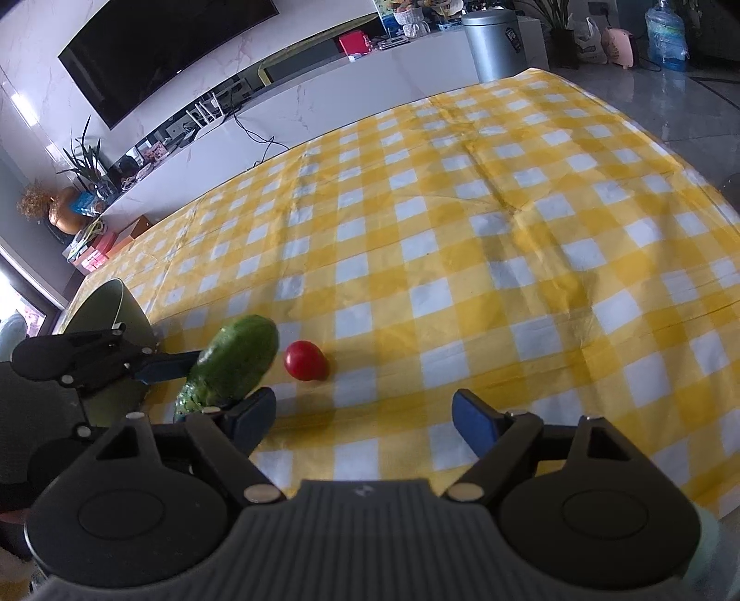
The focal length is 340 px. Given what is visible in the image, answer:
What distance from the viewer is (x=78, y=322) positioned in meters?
0.351

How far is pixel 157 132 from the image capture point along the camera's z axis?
1647mm

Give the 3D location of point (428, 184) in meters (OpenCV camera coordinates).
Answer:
(0.064, -0.128, 0.331)

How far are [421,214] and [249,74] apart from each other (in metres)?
1.814

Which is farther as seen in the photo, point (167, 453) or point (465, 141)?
point (465, 141)

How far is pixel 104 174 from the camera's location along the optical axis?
1698mm

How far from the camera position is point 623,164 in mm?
248

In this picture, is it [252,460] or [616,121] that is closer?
[252,460]

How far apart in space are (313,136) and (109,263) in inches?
49.20

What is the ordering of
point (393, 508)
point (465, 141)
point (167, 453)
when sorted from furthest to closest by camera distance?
point (465, 141)
point (167, 453)
point (393, 508)

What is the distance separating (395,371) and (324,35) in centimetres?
188.1

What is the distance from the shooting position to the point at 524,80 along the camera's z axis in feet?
1.371

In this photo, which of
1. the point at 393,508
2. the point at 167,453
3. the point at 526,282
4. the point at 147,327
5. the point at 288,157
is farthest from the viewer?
the point at 288,157

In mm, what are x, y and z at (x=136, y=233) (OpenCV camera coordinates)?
(-1364, -464, 1714)

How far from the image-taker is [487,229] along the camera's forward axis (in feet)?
0.869

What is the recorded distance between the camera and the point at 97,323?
36.7 cm

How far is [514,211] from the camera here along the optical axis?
26.8cm

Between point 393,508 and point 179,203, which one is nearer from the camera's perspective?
point 393,508

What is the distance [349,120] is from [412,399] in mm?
1647

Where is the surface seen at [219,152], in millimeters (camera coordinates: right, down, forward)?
(-758, -832, 1575)

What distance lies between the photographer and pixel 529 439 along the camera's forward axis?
7.5 cm

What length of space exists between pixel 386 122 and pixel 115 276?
1.914 feet

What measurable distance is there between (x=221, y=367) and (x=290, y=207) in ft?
0.893
